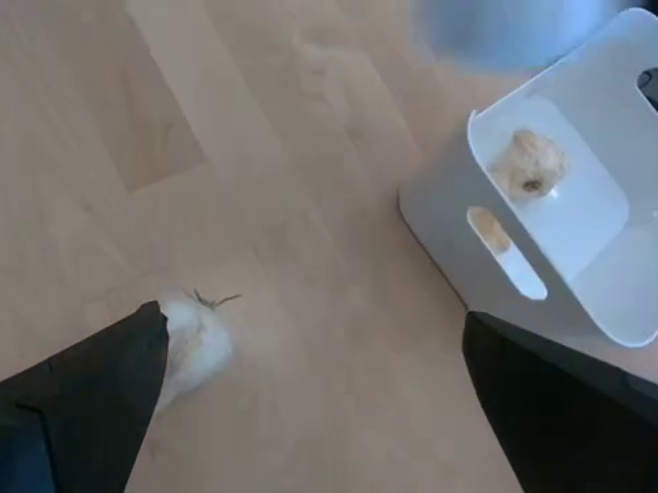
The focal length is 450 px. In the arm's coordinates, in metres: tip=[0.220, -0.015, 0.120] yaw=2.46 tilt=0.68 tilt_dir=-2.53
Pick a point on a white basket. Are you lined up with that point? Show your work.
White basket: pixel (614, 238)
Going straight down, the gripper lands at: (246, 355)
Error right in the image ≈ 0.269 m
Error up in the image ≈ 0.087 m
Image right, in the arm's axes = (cos(yaw), sin(yaw)) = (cos(2.46), sin(2.46)) = (-0.777, 0.630)
Image up, in the arm's axes = (-sin(yaw), cos(yaw)) = (-0.630, -0.777)
Move = error right * image right + error up * image up = 0.269 * (-0.777, 0.630) + 0.087 * (-0.630, -0.777) = (-0.264, 0.102) m
Goal = tip + move = (0.220, -0.015) + (-0.264, 0.102) = (-0.044, 0.087) m
Length of the move = sqrt((-0.264)^2 + 0.102^2) = 0.283 m
Lined up (within 0.02 m)? 0.283 >= 0.02, so no
